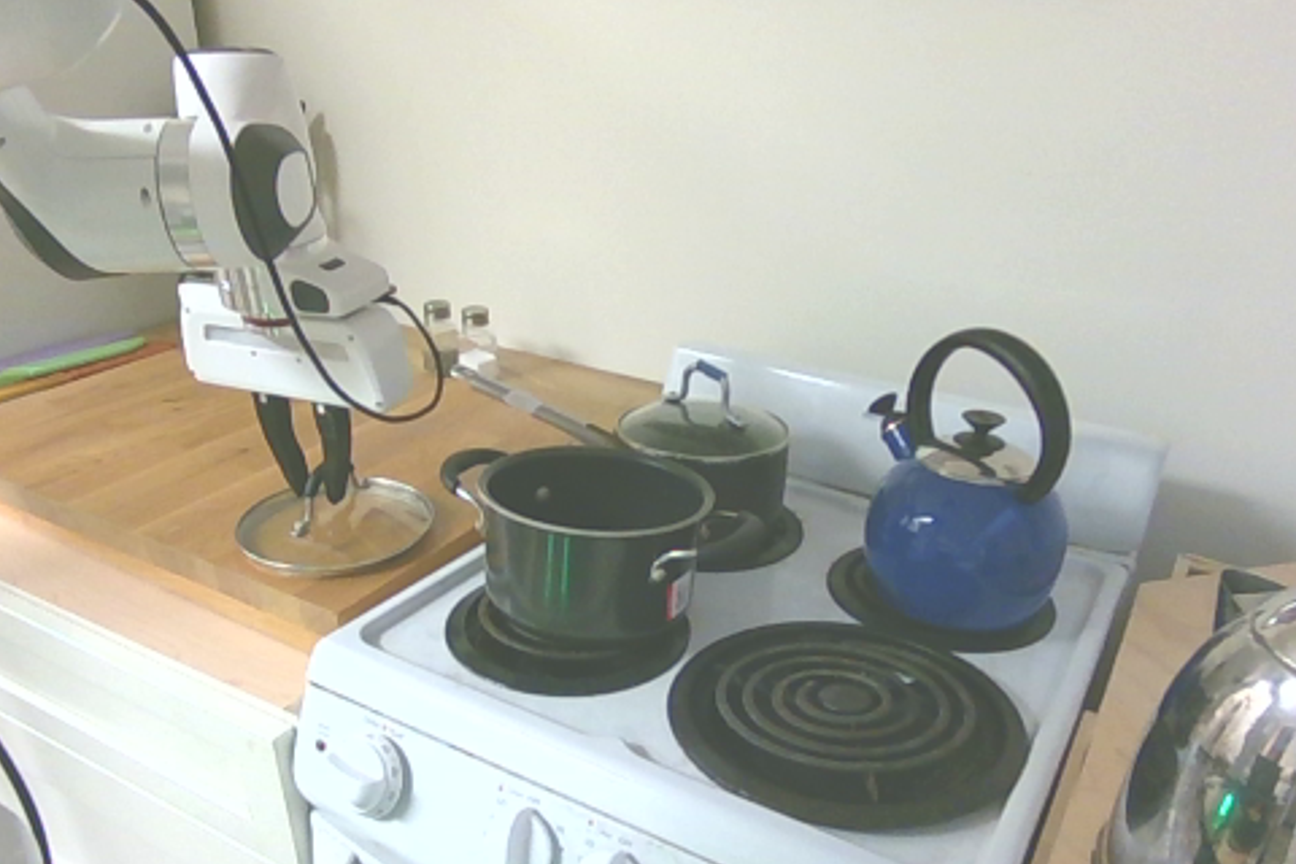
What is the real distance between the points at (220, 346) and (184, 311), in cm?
3.9
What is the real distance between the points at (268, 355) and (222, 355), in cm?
4.9
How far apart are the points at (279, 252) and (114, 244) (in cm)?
9.9
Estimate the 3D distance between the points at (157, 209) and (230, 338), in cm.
19.6
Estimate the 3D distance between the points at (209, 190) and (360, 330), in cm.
15.4
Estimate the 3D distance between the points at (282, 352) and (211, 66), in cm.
20.8
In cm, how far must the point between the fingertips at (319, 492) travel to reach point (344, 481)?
3.2
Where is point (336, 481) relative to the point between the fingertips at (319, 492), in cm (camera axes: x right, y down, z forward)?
2.2, -0.7, -3.0
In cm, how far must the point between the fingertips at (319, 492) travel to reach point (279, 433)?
6.2
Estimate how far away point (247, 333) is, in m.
0.837
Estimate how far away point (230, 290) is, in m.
0.782
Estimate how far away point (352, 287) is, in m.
0.774
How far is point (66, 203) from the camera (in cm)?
65.4
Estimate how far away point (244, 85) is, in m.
0.700
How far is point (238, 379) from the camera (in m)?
0.862
